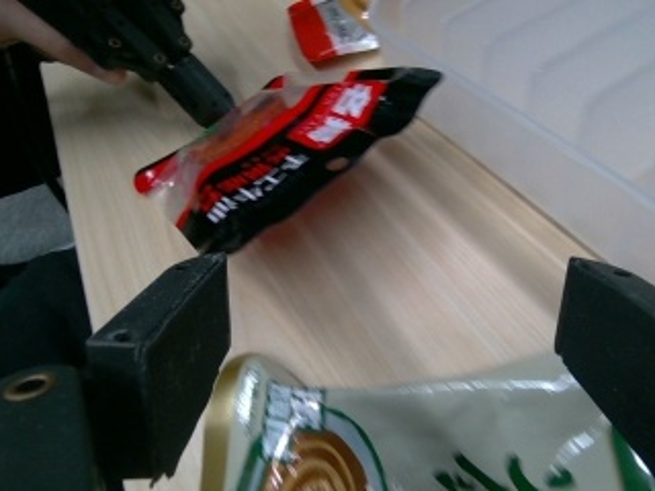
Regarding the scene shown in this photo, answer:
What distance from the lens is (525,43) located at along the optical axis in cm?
20.6

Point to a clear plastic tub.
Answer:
(653, 131)

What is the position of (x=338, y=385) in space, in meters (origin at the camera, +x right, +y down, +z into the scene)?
(0.005, 0.053, 0.168)

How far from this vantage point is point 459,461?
132 millimetres

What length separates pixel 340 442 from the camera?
136 mm

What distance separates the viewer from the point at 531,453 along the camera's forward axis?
0.130 meters

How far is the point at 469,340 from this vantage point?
16.5 cm

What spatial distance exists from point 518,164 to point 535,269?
4.3 centimetres

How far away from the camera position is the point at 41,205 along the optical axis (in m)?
1.276

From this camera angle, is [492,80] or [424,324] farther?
[492,80]

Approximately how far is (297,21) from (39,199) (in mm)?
1272

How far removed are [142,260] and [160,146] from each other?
0.294 feet

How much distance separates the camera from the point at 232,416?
157 millimetres

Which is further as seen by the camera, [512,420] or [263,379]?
[263,379]

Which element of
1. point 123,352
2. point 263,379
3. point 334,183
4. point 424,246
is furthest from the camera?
point 334,183

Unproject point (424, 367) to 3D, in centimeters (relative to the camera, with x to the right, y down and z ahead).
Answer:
(3.6, 4.5, 16.3)

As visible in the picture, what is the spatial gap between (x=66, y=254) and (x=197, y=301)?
0.306m

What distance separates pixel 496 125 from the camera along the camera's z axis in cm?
17.2
